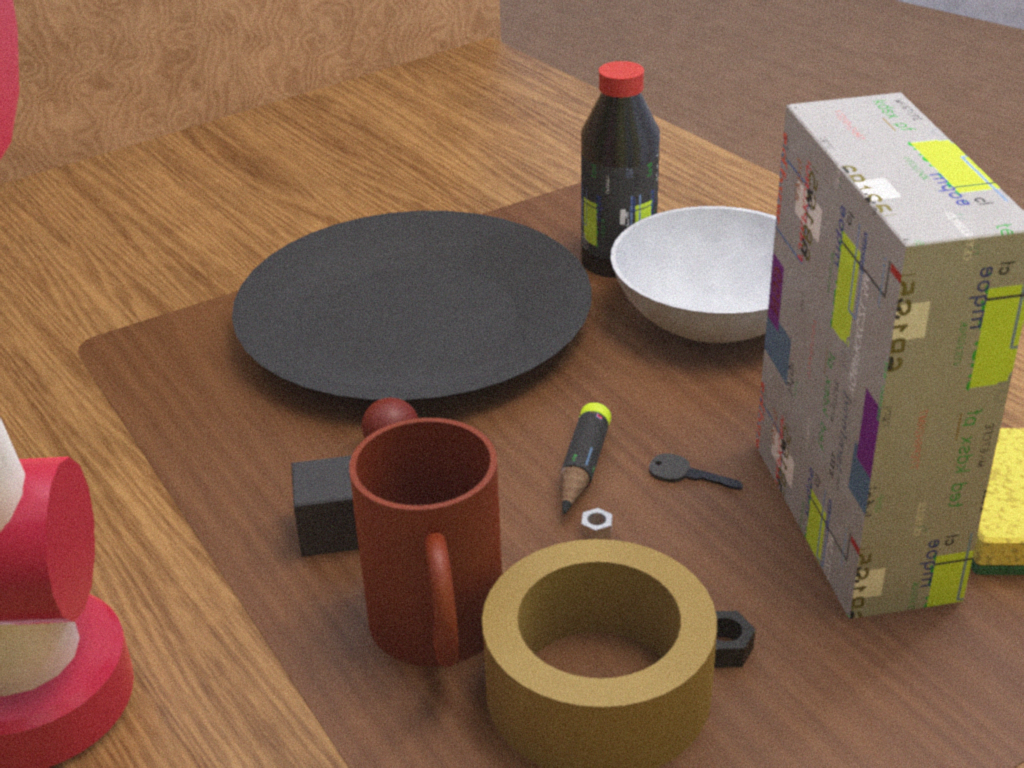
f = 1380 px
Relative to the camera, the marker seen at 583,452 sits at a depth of 79 centimetres.
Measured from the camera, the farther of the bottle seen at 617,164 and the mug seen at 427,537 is the bottle.
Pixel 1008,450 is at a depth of 77 centimetres.
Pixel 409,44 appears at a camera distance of 132 centimetres.
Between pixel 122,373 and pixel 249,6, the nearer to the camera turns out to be pixel 122,373.
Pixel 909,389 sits 62 centimetres from the camera.
